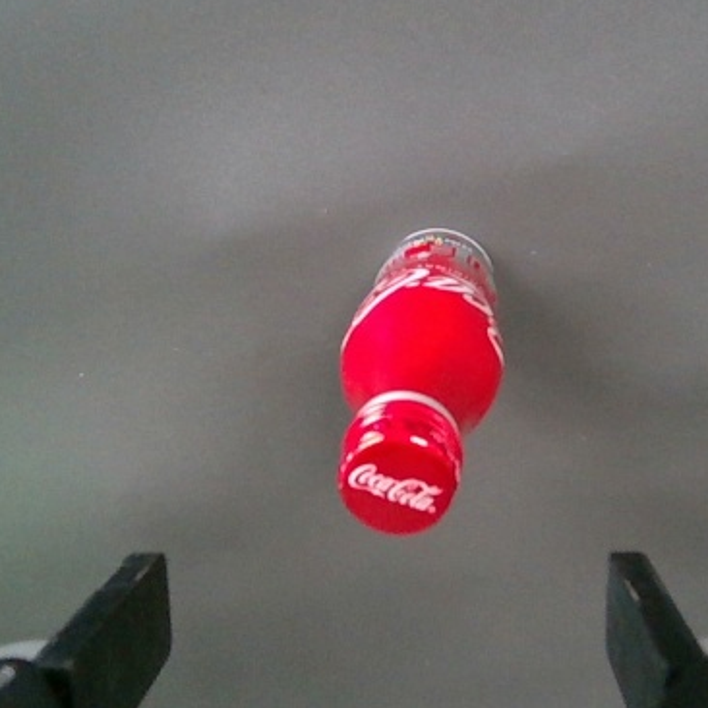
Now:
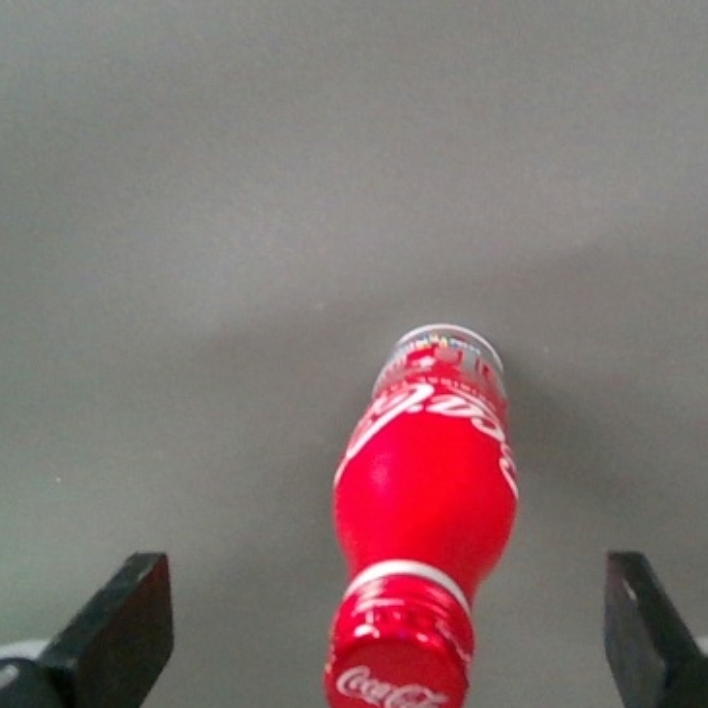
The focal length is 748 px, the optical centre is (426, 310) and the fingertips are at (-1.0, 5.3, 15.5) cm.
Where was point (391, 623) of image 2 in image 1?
[393, 429]
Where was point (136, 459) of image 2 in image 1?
[153, 355]
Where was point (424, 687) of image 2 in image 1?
[421, 481]
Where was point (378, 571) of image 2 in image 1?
[381, 399]
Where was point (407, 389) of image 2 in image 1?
[405, 272]
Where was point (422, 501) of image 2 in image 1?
[419, 350]
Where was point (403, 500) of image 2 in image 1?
[402, 349]
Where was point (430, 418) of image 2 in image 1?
[426, 291]
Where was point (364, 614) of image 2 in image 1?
[370, 425]
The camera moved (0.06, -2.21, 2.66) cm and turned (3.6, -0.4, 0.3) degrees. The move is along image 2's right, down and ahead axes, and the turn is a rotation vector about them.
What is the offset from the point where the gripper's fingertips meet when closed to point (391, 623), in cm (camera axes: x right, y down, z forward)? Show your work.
In image 1: (393, 429)
Lens distortion: small
Without the rotation = (393, 429) rotated by (-3.6, 0.4, -0.3) degrees = (399, 478)
Disparity in y = 478 - 623 = -145 px
Pixels from centre = 478 - 310 = 168 px
Depth = (focal length * move down - pixels from centre * move ahead) / disparity = (748 * (-2.21) - 168 * 2.66) / (-145) = (-1653.08 - 446.88) / (-145) = -2099.96 / (-145) = 14.5 cm
Right of the camera = (x - centre x) * depth / focal length = (391 - 426) * 14.5 / 748 = -0.7 cm
Down from the camera = (y - centre y) * depth / focal length = (623 - 310) * 14.5 / 748 = 6.1 cm
From the fingertips = (right, down, depth) - fingertips = (-0.7, 6.1, 14.5) - (-1.0, 5.3, 15.5) = (0.3, 0.8, -1.0) cm
If I closed now, would that point be between the fingertips? yes
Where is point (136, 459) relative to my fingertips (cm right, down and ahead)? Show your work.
In image 1: (153, 355)
Lens distortion: small
Without the rotation = (153, 355) rotated by (-3.6, 0.4, -0.3) degrees = (158, 404)
Disparity in y = 404 - 459 = -55 px
Pixels from centre = 404 - 310 = 94 px
Depth = (focal length * move down - pixels from centre * move ahead) / disparity = (748 * (-2.21) - 94 * 2.66) / (-55) = (-1653.08 - 250.04) / (-55) = -1903.12 / (-55) = 34.6 cm
Right of the camera = (x - centre x) * depth / focal length = (136 - 426) * 34.6 / 748 = -13.4 cm
Down from the camera = (y - centre y) * depth / focal length = (459 - 310) * 34.6 / 748 = 6.9 cm
From the fingertips = (right, down, depth) - fingertips = (-13.4, 6.9, 34.6) - (-1.0, 5.3, 15.5) = (-12.4, 1.6, 19.1) cm
If I closed now, would that point be between the fingertips? no
